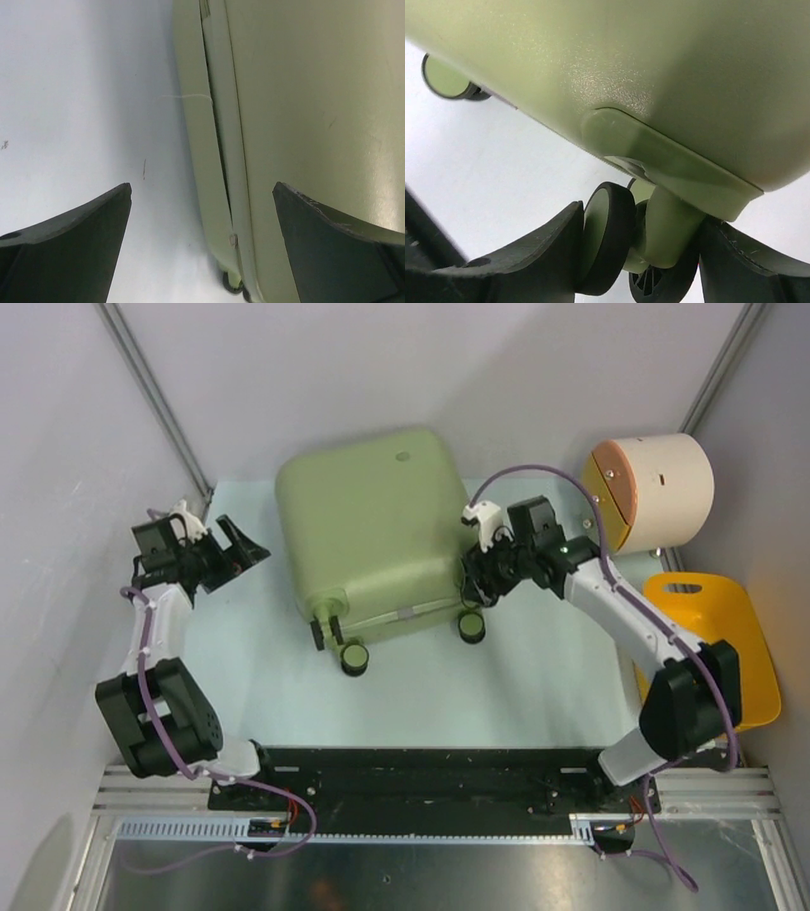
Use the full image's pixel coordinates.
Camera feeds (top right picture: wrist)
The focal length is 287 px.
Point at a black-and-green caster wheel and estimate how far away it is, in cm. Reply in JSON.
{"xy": [606, 234], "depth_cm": 11.8}
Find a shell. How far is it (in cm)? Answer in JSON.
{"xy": [698, 72], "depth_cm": 8.0}
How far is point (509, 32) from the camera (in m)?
0.083
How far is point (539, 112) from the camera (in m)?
0.095
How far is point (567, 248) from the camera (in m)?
0.104
